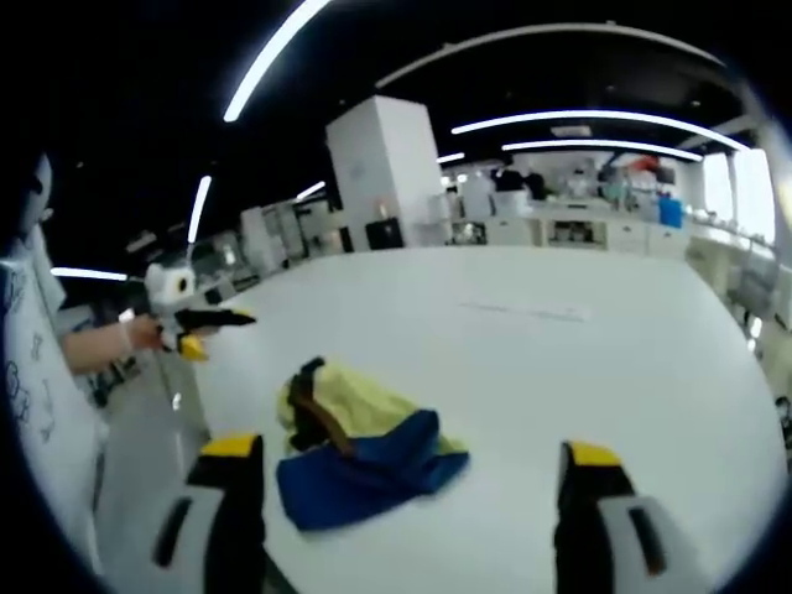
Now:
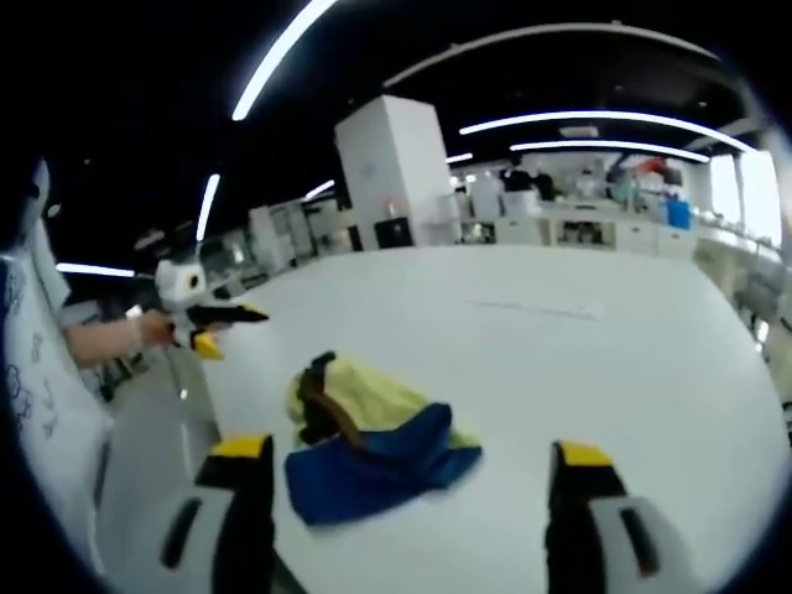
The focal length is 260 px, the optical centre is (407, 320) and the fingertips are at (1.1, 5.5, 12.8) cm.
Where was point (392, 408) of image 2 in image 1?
[381, 415]
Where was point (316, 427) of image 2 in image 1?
[306, 433]
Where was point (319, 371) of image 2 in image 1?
[308, 378]
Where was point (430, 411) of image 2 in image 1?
[417, 417]
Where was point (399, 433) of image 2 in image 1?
[387, 440]
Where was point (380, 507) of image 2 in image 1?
[370, 513]
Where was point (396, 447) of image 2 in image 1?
[385, 453]
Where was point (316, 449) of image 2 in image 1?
[306, 456]
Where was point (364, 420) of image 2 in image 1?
[353, 426]
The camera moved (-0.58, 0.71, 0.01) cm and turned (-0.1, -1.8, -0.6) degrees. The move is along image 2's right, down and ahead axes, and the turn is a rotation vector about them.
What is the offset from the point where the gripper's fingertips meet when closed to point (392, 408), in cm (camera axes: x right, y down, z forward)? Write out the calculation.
Same point in image 1: (381, 415)
Lens distortion: small
Corrected for the turn = (381, 415) rotated by (0.1, 1.8, 0.6) degrees = (388, 414)
Shift in y = 414 - 408 = 6 px, too small to triangulate
Depth by eye ≈ 28.9 cm
Right of the camera ≈ -1.7 cm
Down from the camera ≈ 10.2 cm
Offset = (right, down, depth) - fingertips = (-1.7, 10.2, 28.9) - (1.1, 5.5, 12.8) = (-2.8, 4.7, 16.1) cm
Between the fingers? no
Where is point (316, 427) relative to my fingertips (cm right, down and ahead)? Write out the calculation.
Same point in image 1: (306, 433)
Lens distortion: too large to triangulate
Depth by eye ≈ 29.7 cm
Right of the camera ≈ -11.6 cm
Down from the camera ≈ 13.6 cm
Offset = (right, down, depth) - fingertips = (-11.6, 13.6, 29.7) - (1.1, 5.5, 12.8) = (-12.7, 8.1, 16.9) cm
Between the fingers? no
